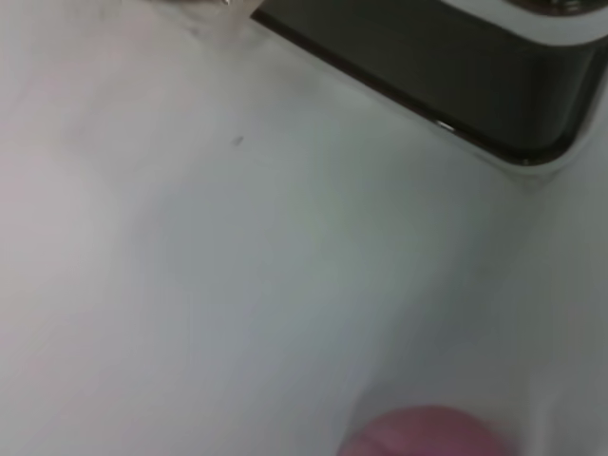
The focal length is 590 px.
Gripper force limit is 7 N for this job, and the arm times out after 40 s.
**So how far away from us is the spot at <456, 76> in this picture? Give it in mm. No need to be exact. Format: JSON**
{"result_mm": 202}

**I need the actual distance from the spot at pixel <253, 323> to the spot at <425, 433>, not the on-screen one. Give it in mm. No need to be exact. Format: JSON**
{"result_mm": 84}

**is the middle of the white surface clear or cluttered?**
Clear, just a small dark speck

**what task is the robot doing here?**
Not clear from this view

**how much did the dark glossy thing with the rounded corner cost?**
Can't tell, nothing in the photo shows its price.

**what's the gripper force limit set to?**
The gripper force limit is 7 N.

